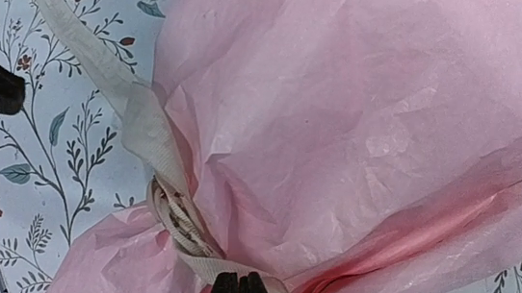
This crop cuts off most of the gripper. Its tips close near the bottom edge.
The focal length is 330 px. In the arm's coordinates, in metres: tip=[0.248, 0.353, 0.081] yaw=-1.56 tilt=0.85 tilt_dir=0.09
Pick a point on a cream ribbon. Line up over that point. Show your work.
Cream ribbon: at (147, 137)
Spot straight below the gripper: (250, 270)
Gap right in the image: about -0.029 m
Gap up in the image: about 0.049 m
Image right, in the arm's axes = (cos(yaw), sin(yaw)) = (cos(-1.56), sin(-1.56)) = (0.011, -1.000)
Image up, in the arm's axes = (-sin(yaw), cos(yaw)) = (1.000, 0.011)
Move = gap right * image right + gap up * image up = -0.029 * (0.011, -1.000) + 0.049 * (1.000, 0.011) = (0.049, 0.030) m
Target = tip + move = (0.248, 0.353) + (0.049, 0.030) = (0.297, 0.383) m
Distance to move = sqrt(0.049^2 + 0.030^2) = 0.057 m
Lined up already (within 0.02 m)? 0.057 >= 0.02, so no
